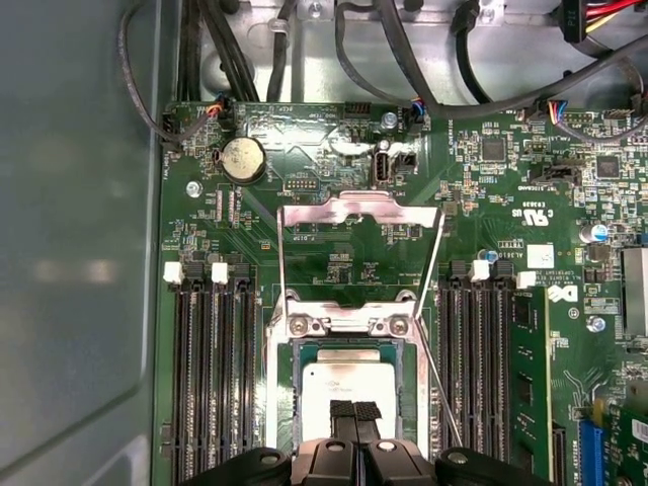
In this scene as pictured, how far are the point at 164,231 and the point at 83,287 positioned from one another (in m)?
0.061

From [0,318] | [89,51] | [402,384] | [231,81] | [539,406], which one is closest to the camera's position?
[0,318]

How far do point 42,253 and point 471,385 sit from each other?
178mm

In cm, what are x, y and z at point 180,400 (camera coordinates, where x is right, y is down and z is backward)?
(-6.6, 7.0, -18.5)

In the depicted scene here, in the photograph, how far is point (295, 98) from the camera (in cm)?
21.3

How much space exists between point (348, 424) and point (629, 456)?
126mm

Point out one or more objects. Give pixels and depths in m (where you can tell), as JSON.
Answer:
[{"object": "thin square silvery cpu cover", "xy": [354, 212]}, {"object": "round silver coin battery", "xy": [244, 158], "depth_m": 0.189}, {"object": "small flat square cpu", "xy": [349, 380], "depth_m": 0.181}]

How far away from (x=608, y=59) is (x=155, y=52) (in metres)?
0.211

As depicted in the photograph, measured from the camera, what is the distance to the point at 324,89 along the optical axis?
0.698ft

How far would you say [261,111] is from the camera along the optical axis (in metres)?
0.197

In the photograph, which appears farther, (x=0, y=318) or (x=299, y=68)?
(x=299, y=68)

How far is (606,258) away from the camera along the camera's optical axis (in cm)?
19.2

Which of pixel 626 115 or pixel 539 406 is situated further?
pixel 626 115

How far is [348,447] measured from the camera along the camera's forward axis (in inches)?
4.19

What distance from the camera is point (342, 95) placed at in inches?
8.36

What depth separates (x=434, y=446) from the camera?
7.35 inches

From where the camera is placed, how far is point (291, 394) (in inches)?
7.33

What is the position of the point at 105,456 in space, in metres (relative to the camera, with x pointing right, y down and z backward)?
(-0.082, 0.078, -0.149)
